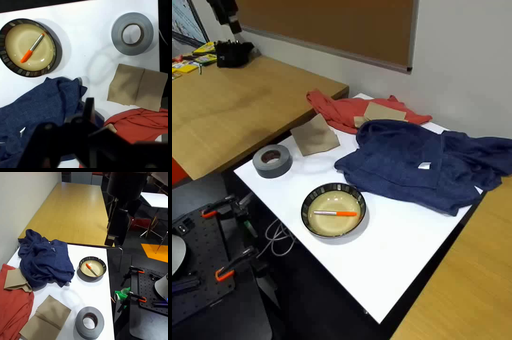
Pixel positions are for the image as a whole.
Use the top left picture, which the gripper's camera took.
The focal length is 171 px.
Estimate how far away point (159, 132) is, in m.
0.751
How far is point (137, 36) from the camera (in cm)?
65.1
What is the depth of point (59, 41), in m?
0.636
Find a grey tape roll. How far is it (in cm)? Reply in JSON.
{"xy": [132, 34], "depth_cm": 64.8}
